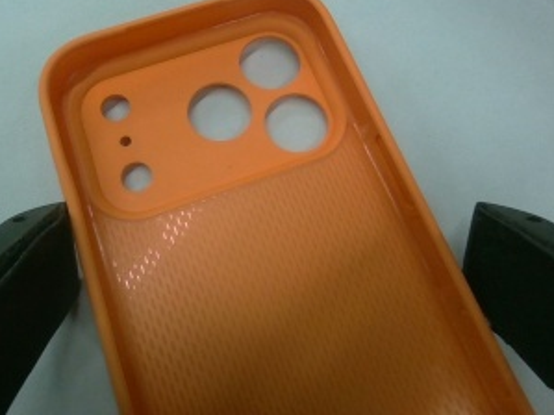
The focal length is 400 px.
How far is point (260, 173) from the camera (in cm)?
10.1
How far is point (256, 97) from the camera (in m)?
0.107
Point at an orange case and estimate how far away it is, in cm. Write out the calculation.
Pixel: (284, 302)
Endpoints: (85, 281), (418, 192)
Apparent size = √((418 − 85)² + (281 − 192)²) = 345 px
True size ≈ 7.6 cm
Distance = focal length × true size / apparent size = 400 × 7.6 / 345 = 8.8 cm
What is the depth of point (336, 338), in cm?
9.1
